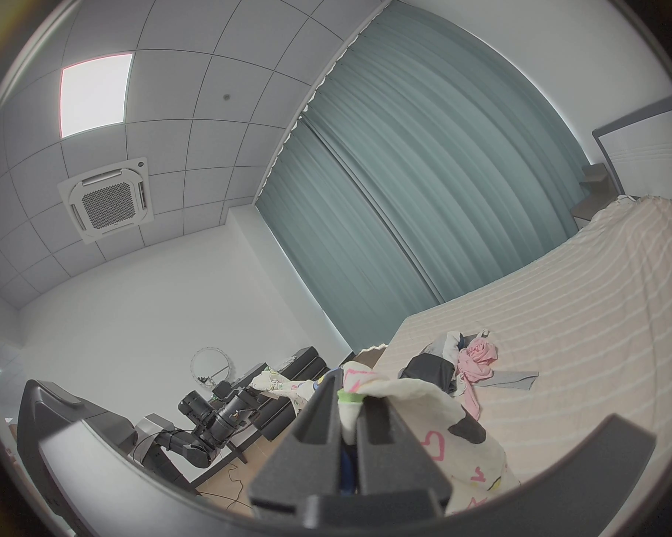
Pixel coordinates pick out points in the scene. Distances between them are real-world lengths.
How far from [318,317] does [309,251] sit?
0.95 m

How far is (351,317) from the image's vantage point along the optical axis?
247.7cm

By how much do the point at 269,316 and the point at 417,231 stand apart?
7.364ft

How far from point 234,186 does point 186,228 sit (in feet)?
3.15

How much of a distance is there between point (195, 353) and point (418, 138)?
3.21 m

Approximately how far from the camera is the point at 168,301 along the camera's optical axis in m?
1.98

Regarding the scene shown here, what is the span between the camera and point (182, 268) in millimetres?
2264

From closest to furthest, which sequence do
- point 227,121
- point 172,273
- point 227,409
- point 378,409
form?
1. point 378,409
2. point 227,409
3. point 227,121
4. point 172,273

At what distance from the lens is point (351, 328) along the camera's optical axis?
254.1cm

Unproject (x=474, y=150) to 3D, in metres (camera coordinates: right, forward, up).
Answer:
(1.021, 1.081, 0.885)

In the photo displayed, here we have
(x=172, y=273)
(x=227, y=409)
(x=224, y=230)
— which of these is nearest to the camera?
(x=227, y=409)

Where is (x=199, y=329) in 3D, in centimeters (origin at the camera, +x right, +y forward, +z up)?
(-172.9, 205.6, -75.8)

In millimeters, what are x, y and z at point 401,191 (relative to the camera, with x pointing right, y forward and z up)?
(572, 1556, 672)

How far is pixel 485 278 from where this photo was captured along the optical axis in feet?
4.40

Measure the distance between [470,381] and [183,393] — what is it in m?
2.67

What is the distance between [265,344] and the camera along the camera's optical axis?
2435mm

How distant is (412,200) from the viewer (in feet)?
5.00

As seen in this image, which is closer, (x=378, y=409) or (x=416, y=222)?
(x=378, y=409)

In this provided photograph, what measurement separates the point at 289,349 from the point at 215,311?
3.793 ft

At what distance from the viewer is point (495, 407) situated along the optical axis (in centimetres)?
39.2

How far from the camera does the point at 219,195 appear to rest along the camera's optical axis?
2.31 metres

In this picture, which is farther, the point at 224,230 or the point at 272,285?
the point at 224,230

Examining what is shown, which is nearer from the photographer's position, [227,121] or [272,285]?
[227,121]
